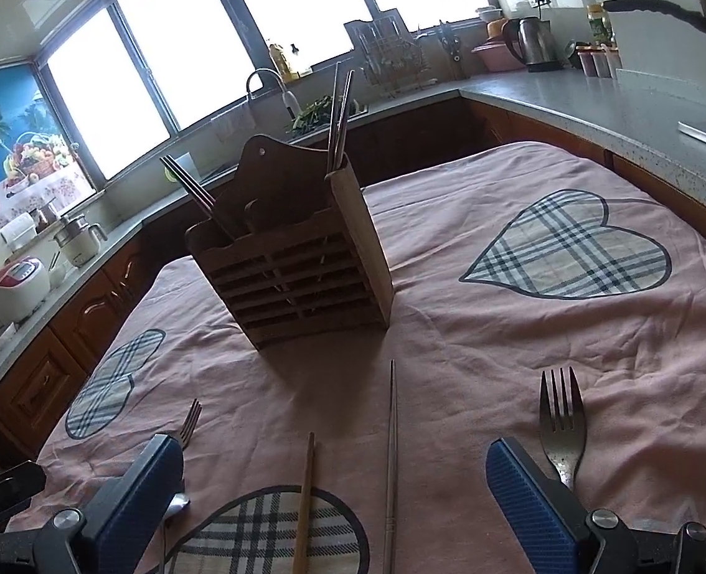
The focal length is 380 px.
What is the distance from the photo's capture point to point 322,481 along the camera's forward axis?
0.705ft

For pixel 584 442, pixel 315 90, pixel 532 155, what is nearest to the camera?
pixel 584 442

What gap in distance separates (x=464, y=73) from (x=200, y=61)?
4.678 feet

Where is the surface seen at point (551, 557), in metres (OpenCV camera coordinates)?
(0.047, 0.059, 0.062)

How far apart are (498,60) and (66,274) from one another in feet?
6.745

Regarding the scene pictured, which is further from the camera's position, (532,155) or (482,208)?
(532,155)

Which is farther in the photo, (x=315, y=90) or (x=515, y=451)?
(x=315, y=90)

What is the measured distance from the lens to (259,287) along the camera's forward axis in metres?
0.330

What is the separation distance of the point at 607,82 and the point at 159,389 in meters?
1.126

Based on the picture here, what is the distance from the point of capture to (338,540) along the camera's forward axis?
178 mm

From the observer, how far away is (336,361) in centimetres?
31.2

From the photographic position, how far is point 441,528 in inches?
6.50

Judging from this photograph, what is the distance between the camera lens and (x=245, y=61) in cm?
181.7

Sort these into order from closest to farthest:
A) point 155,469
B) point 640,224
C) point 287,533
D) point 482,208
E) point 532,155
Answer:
1. point 155,469
2. point 287,533
3. point 640,224
4. point 482,208
5. point 532,155

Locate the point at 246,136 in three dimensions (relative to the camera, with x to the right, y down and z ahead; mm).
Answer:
(-538, -794, 1830)

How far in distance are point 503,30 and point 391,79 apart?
561 millimetres

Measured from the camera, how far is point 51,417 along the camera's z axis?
838 mm

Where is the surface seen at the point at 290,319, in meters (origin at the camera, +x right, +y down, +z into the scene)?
(-0.057, 0.029, 0.346)

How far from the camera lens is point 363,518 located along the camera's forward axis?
0.609ft

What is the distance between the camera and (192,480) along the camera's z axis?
249 millimetres

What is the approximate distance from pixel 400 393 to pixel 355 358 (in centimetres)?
6.0

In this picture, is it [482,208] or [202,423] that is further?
[482,208]

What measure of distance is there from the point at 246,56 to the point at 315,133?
0.947 metres
